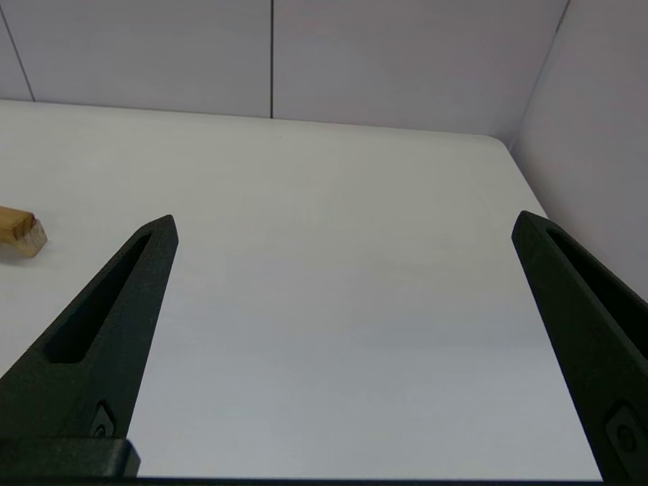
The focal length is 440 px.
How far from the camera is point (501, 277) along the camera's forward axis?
1.507 ft

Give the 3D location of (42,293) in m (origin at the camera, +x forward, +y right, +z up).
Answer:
(0.388, -0.262, -0.047)

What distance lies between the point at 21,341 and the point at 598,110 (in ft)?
2.077

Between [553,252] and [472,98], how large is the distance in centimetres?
63.0

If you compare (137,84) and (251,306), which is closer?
(251,306)

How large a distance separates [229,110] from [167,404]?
0.505 metres

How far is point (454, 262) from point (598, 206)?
0.184m

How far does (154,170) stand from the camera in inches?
22.42

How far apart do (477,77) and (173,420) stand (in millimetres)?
604

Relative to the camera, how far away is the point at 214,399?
0.323m

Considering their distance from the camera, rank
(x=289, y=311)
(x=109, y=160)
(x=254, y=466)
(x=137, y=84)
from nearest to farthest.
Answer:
(x=254, y=466)
(x=289, y=311)
(x=109, y=160)
(x=137, y=84)

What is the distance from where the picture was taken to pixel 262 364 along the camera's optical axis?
351 mm

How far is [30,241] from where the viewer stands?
0.416 meters

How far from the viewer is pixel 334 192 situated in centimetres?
56.2

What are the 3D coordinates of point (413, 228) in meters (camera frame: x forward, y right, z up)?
(0.515, 0.104, 0.017)

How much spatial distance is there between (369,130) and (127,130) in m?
0.377

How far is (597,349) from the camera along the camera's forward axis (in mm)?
89

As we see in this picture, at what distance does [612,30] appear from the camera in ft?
1.621

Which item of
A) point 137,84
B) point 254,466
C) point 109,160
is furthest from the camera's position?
point 137,84

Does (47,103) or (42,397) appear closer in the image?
(42,397)

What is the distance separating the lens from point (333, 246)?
1.563ft

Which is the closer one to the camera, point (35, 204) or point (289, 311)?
point (289, 311)

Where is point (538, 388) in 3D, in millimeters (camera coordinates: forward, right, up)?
(357, 173, -118)
